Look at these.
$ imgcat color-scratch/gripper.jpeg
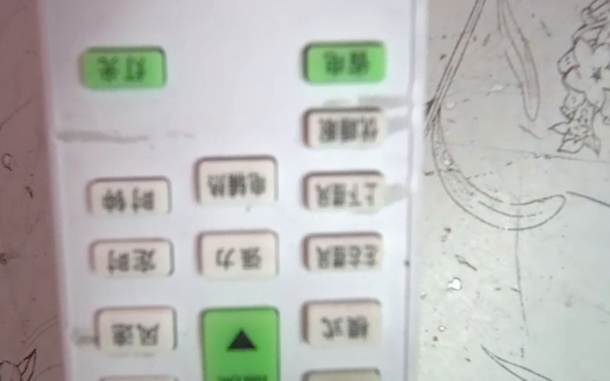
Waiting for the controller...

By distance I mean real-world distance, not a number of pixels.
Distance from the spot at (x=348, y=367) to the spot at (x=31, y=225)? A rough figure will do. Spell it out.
One hundred eleven millimetres.

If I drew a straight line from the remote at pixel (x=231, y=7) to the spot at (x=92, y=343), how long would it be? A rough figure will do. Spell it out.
Forty-nine millimetres.

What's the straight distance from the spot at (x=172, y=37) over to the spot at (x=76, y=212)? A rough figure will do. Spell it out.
Twenty-seven millimetres.

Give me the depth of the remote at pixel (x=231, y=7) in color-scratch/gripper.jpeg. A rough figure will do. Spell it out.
Sixty-nine millimetres.

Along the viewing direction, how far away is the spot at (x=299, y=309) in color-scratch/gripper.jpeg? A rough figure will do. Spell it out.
Seventy-three millimetres.

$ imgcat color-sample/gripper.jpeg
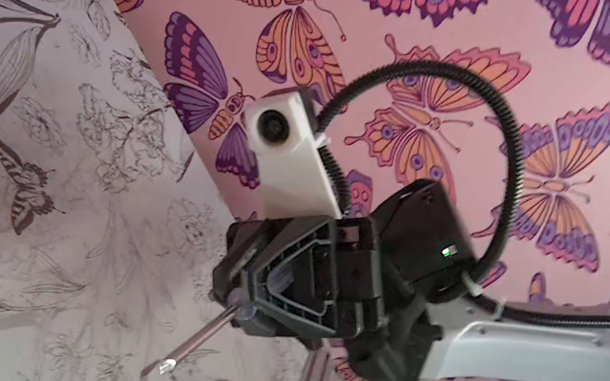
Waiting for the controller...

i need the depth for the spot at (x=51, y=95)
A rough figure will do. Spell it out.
Five hundred forty millimetres.

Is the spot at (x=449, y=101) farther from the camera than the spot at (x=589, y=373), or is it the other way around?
The spot at (x=449, y=101).

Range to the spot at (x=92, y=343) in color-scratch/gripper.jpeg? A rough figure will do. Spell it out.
Seventy millimetres.

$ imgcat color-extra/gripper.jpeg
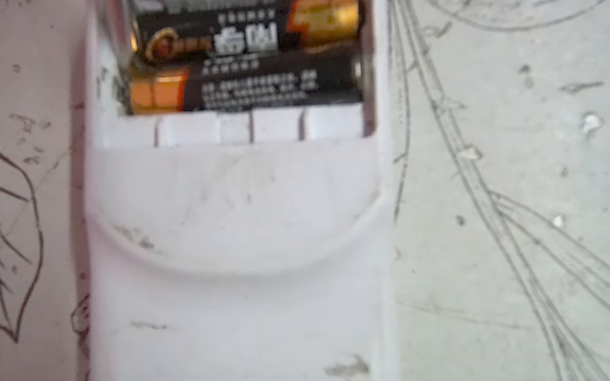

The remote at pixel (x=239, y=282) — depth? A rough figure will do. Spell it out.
Eighty-six millimetres.

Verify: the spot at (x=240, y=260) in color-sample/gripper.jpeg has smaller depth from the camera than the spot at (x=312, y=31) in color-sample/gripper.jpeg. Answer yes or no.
Yes.

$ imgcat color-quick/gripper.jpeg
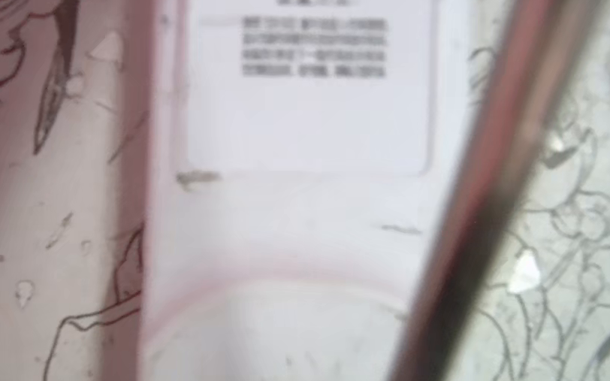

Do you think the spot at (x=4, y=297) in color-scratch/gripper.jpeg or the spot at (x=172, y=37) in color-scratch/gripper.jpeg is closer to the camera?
The spot at (x=172, y=37) in color-scratch/gripper.jpeg.

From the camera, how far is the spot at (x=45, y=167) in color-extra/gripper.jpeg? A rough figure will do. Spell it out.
One hundred seven millimetres.

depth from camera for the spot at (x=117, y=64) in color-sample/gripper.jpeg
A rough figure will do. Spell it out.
Six hundred ninety-three millimetres.

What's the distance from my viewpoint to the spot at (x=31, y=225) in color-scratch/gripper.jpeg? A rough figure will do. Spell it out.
One hundred forty-two millimetres.

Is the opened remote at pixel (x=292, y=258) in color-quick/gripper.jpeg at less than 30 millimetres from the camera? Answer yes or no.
No.

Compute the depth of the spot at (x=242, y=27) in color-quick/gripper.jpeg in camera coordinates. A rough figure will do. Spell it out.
Eighty-four millimetres.

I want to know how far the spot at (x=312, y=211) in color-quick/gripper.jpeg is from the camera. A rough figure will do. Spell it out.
Eighty-four millimetres.

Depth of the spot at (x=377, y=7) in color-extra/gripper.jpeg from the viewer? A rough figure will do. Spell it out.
Ninety-seven millimetres.

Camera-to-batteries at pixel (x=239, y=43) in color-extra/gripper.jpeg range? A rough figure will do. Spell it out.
Ninety-eight millimetres.

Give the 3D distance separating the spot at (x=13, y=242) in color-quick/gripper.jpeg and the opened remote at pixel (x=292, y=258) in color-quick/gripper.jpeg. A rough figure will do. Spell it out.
Fifty-six millimetres.

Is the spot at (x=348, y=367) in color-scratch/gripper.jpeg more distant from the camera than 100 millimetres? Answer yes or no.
No.

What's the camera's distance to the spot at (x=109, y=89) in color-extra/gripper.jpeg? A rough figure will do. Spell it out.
Ninety-four millimetres.

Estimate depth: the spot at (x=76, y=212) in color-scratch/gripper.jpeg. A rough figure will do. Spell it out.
Sixty-nine millimetres.

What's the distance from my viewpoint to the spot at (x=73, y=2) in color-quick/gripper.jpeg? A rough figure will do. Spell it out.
Ninety-nine millimetres.

